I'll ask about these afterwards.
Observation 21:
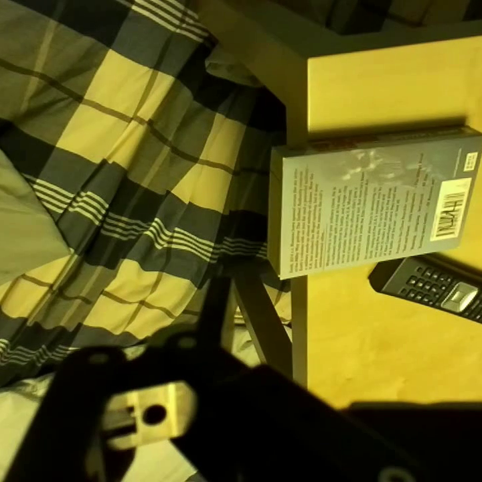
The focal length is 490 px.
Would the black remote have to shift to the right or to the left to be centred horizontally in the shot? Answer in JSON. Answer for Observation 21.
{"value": "left"}
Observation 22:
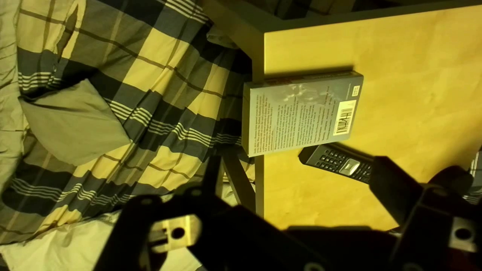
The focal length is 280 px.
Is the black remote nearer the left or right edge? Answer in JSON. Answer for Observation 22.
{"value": "right"}
